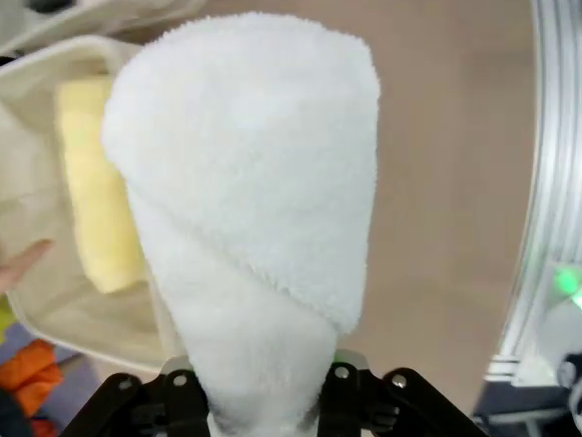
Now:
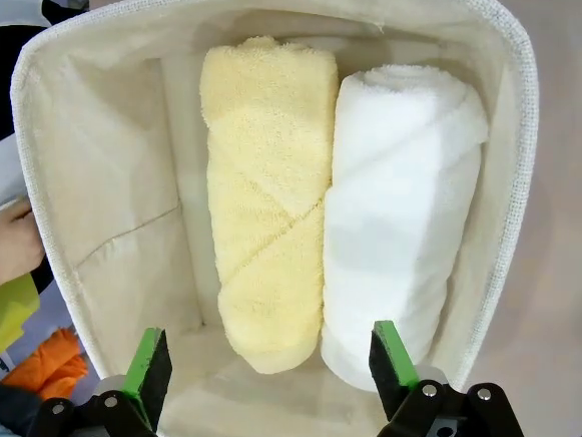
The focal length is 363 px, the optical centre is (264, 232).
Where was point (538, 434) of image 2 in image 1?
hidden
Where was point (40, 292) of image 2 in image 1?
hidden
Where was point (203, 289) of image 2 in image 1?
hidden
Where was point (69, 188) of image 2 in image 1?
out of view
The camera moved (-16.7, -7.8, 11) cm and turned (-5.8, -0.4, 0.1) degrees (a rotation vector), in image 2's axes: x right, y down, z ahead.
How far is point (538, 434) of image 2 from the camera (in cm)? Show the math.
Same point in image 1: hidden, so can't triangulate
Estimated depth ≈ 31.6 cm
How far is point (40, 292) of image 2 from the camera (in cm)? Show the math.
Same point in image 1: hidden, so can't triangulate
Estimated depth ≈ 150.0 cm
